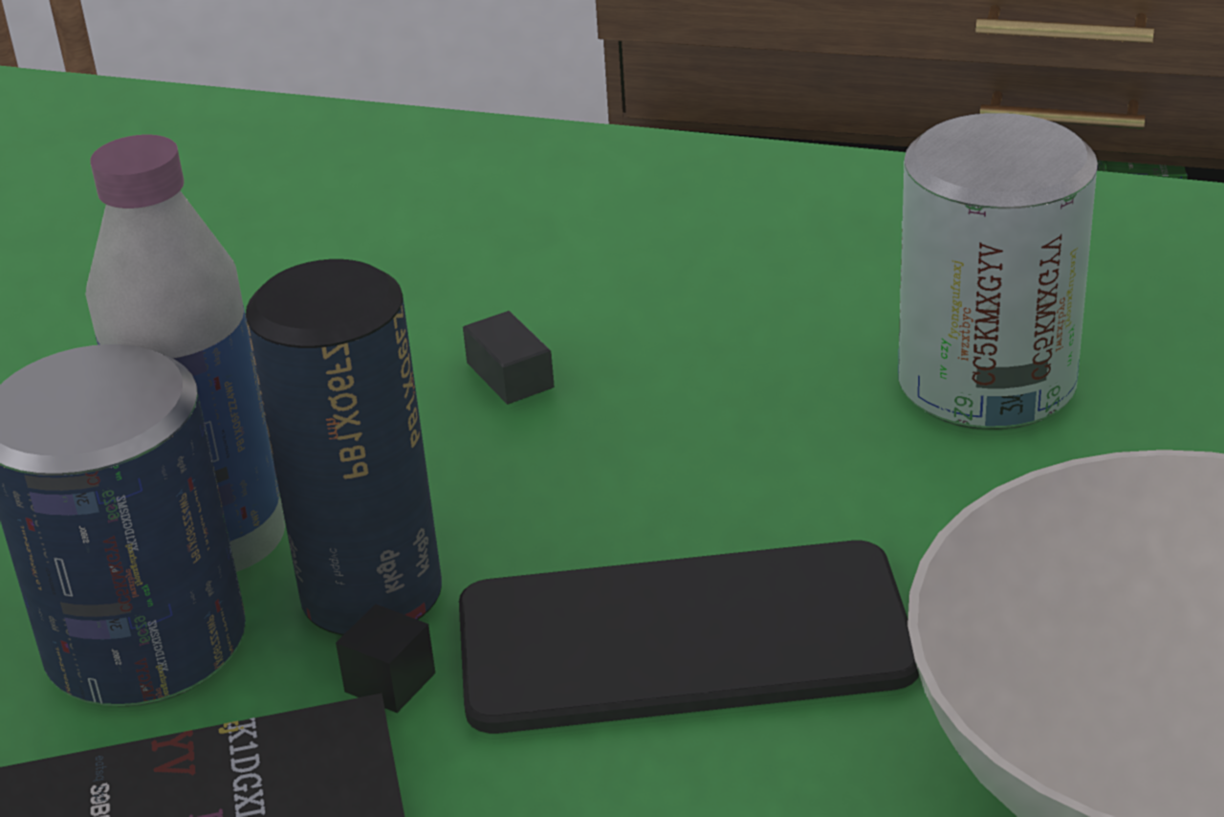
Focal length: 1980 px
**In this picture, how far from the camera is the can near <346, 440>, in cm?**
67.0

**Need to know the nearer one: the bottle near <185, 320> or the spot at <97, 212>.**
bottle near <185, 320>

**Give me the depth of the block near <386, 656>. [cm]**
68.1

